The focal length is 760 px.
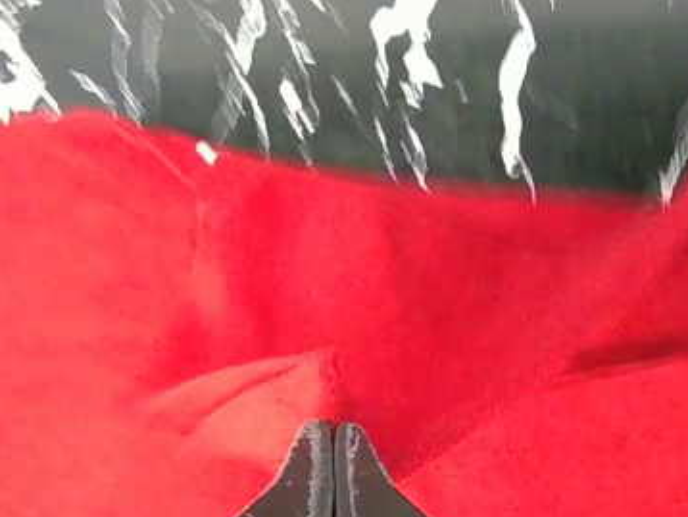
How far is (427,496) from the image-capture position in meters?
0.30

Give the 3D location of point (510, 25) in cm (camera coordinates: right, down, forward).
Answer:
(6.3, -8.7, 29.5)

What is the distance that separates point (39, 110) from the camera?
0.37m

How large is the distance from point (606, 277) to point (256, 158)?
0.15m

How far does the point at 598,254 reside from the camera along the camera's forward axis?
0.919 ft

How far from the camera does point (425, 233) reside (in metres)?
0.30

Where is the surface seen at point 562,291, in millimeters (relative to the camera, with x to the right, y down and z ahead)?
(82, 13, 284)

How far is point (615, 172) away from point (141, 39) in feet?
0.71

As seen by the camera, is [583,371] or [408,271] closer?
[583,371]

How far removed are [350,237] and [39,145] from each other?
0.17 metres

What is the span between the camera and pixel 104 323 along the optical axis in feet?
1.17

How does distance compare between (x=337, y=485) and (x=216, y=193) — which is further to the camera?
(x=216, y=193)

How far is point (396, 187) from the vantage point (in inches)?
12.16

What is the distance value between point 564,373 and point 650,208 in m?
0.07

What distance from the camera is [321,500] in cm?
9.9

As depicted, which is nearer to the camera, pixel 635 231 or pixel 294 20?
pixel 635 231

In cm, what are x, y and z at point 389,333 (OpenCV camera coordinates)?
(1.9, 3.1, 30.9)

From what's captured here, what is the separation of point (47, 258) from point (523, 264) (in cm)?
22.7

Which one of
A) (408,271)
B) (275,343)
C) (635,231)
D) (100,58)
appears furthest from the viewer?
(100,58)

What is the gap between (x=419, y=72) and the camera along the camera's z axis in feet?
1.01

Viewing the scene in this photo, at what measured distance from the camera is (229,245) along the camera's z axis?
0.33 metres

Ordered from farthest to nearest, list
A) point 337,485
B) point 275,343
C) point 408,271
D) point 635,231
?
point 275,343 → point 408,271 → point 635,231 → point 337,485
